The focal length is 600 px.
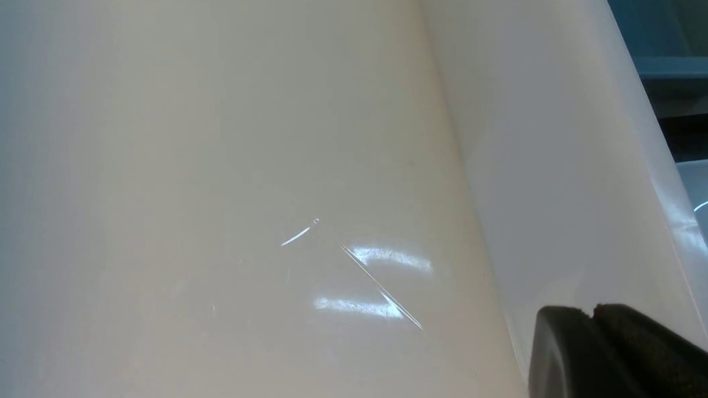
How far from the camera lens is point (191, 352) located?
338 mm

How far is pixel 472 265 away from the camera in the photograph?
0.39 meters

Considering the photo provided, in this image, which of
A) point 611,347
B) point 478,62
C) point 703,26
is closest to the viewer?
point 611,347

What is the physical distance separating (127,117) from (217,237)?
9.8 cm

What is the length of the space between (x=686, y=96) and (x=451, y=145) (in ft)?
0.52

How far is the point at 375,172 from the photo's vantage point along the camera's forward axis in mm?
406

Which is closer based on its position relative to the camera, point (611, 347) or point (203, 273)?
point (611, 347)

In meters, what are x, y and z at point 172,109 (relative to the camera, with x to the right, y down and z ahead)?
(-0.118, -0.058, 0.393)

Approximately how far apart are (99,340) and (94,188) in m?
0.09

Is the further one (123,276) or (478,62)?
(478,62)

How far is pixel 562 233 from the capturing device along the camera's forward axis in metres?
0.32

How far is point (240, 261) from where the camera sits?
363 millimetres

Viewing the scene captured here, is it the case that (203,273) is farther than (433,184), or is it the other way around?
(433,184)

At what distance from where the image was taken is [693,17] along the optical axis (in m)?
0.52

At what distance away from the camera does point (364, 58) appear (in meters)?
0.44

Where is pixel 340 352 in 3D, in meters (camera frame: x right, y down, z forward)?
(-0.008, 0.090, 0.355)

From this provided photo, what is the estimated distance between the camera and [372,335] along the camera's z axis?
1.188 feet

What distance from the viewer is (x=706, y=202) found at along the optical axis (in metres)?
0.45

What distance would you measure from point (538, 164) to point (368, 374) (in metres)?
0.15

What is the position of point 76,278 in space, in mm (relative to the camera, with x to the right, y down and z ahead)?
(-155, 45, 341)

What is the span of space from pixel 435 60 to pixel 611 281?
0.22 m

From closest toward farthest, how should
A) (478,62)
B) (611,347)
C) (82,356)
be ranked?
(611,347), (82,356), (478,62)

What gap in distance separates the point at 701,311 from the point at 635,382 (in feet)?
0.61
